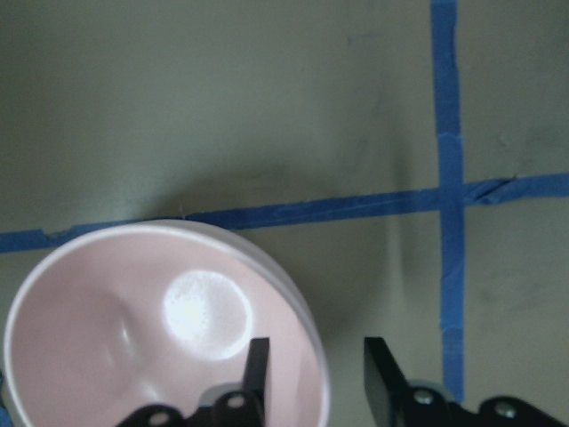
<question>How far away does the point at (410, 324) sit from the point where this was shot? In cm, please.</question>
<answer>Approximately 19.1 cm.</answer>
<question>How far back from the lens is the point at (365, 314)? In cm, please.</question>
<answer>19.2 cm or so.</answer>
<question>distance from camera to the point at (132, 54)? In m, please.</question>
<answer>The point at (132, 54) sits about 0.173 m away.</answer>
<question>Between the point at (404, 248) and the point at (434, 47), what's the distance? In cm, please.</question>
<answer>8.3 cm</answer>
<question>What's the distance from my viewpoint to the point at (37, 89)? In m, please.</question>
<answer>0.180 m or so.</answer>
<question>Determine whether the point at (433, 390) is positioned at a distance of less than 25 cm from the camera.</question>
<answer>Yes.</answer>
